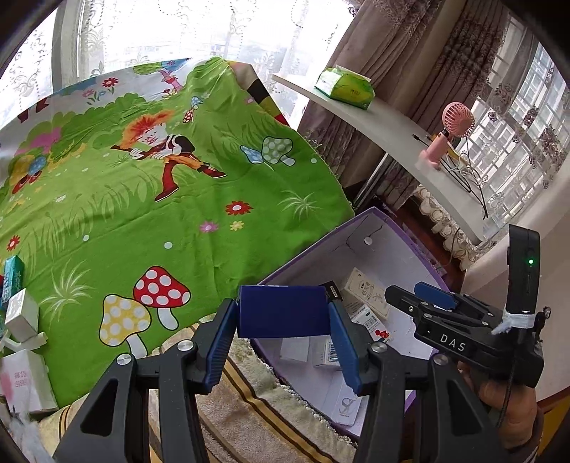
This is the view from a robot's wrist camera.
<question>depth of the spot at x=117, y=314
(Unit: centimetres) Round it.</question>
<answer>about 17 centimeters</answer>
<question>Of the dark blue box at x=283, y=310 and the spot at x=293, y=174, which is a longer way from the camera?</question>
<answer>the spot at x=293, y=174</answer>
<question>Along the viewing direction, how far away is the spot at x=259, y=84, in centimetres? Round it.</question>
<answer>about 32 centimeters</answer>
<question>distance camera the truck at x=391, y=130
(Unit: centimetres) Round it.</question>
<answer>I can't see the truck here.</answer>
